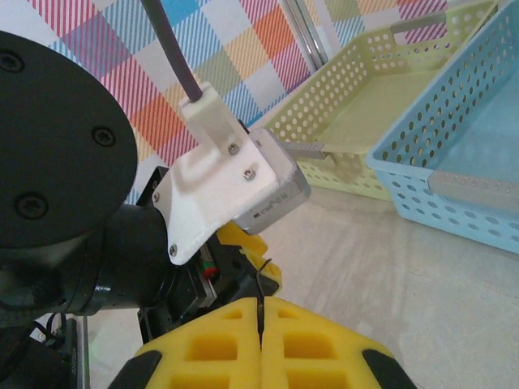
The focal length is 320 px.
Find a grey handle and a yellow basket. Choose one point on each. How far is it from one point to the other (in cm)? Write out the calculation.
Grey handle: pixel (482, 190), depth: about 20.0 cm
Yellow basket: pixel (352, 100), depth: about 54.6 cm
Offset in the image plane: about 16.2 cm
Depth offset = 54.6 - 20.0 = 34.6 cm
Straight-line distance = sqrt(offset in the image plane^2 + depth offset^2) = sqrt(16.2^2 + 34.6^2) = 38.2 cm
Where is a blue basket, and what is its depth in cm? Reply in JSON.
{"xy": [446, 161], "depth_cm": 34.0}
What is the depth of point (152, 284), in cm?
16.1
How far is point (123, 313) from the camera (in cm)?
45.0
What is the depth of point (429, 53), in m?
0.472
